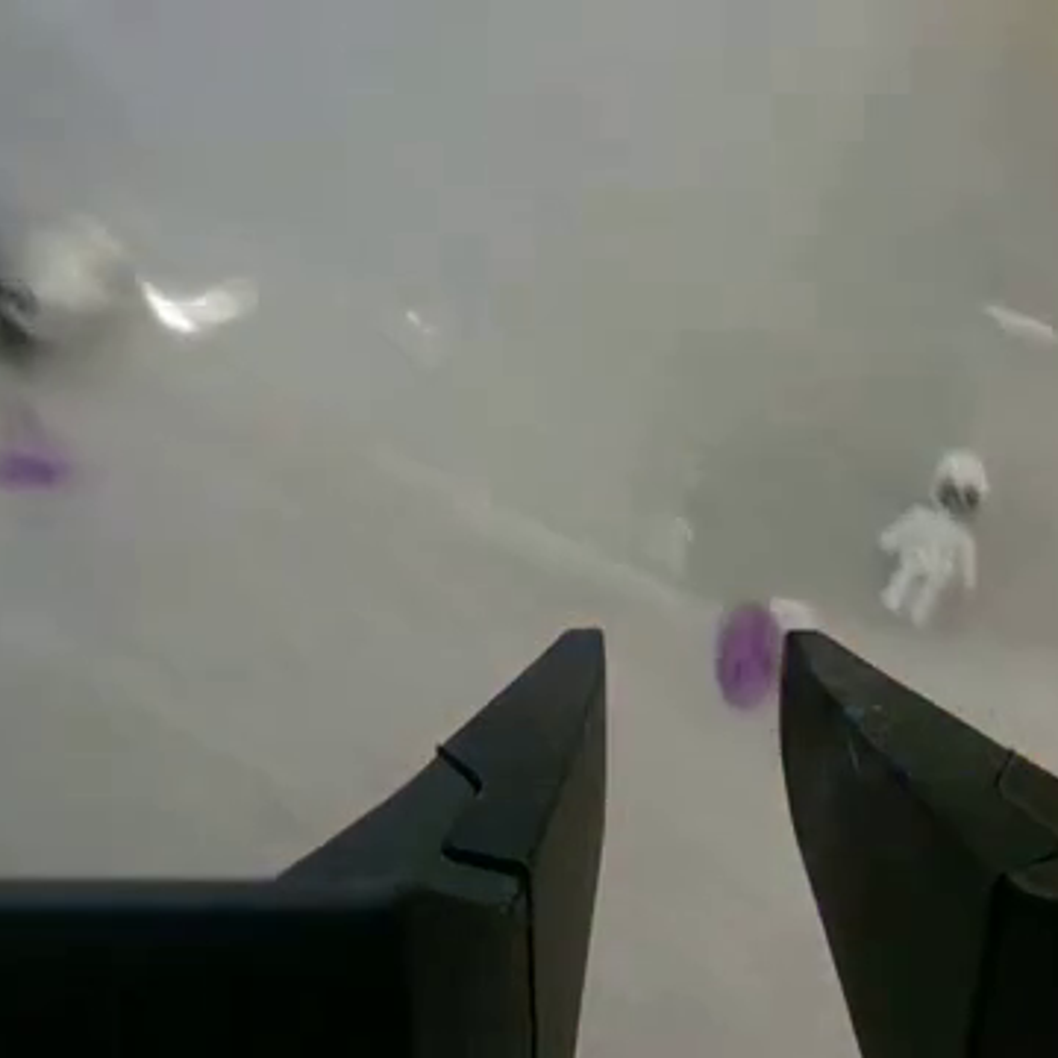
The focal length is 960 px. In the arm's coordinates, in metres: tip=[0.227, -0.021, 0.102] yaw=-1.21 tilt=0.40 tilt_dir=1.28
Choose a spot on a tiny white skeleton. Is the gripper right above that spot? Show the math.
Tiny white skeleton: pixel (927, 539)
Spot straight below the gripper: (832, 553)
Error right in the picture ≈ 0.021 m
Error up in the picture ≈ 0.004 m
Picture right, in the arm's axes = (cos(yaw), sin(yaw)) = (cos(-1.21), sin(-1.21)) = (0.353, -0.936)
Picture up, in the arm's axes = (-sin(yaw), cos(yaw)) = (0.936, 0.353)
Move = error right × picture right + error up × picture up = 0.021 × (0.353, -0.936) + 0.004 × (0.936, 0.353) = (0.011, -0.018) m
Target = tip + move = (0.227, -0.021) + (0.011, -0.018) = (0.238, -0.039) m
Length of the move = √(0.011² + (-0.018)²) = 0.021 m
Lined up (within 0.02 m)? 0.021 ≥ 0.02, so no
